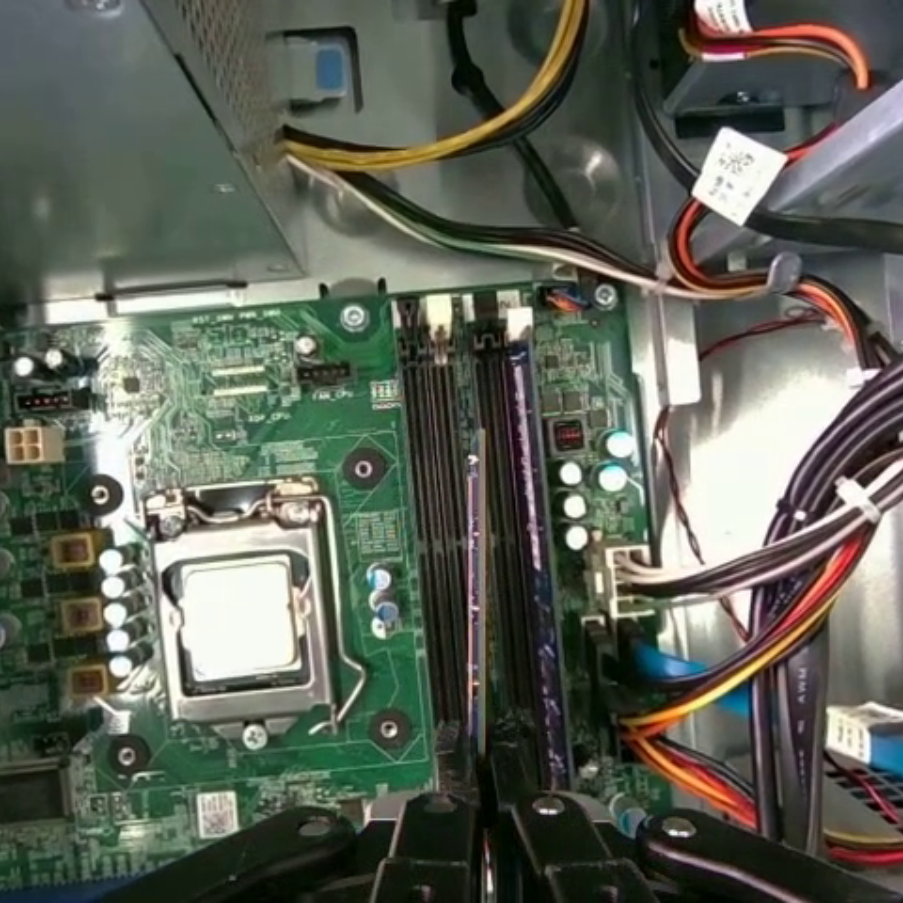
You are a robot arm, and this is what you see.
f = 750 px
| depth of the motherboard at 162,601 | 21 centimetres |
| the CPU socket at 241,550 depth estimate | 21 centimetres |
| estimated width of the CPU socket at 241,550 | 5 centimetres |
